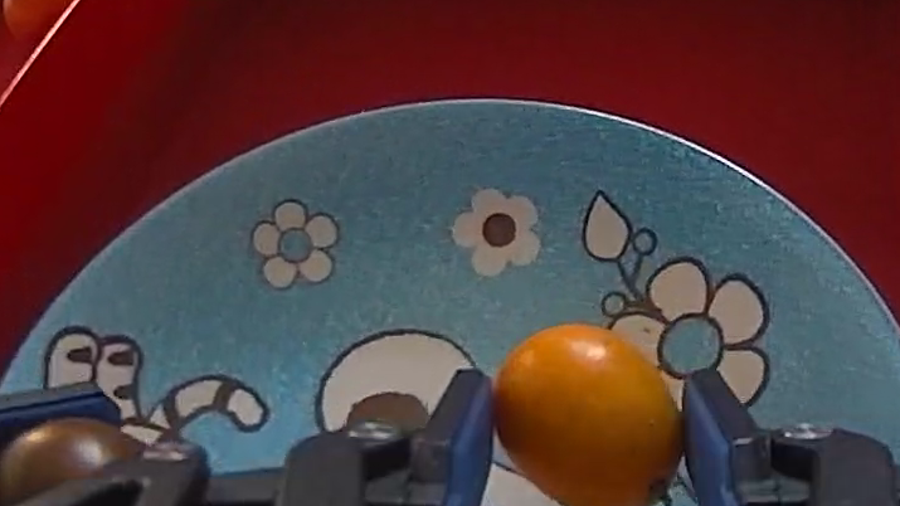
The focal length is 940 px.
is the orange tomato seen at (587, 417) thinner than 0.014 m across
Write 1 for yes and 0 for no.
0
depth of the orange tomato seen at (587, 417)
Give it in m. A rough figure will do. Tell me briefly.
From the viewpoint of this photo, the orange tomato seen at (587, 417) is 0.14 m away.
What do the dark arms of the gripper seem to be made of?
They look like dark plastic or metal, with blue pads on the inner faces.
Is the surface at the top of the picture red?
Yes, it's red.
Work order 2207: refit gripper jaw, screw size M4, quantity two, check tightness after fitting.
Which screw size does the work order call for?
The work order calls for M4 screws.
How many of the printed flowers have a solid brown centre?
Just one.
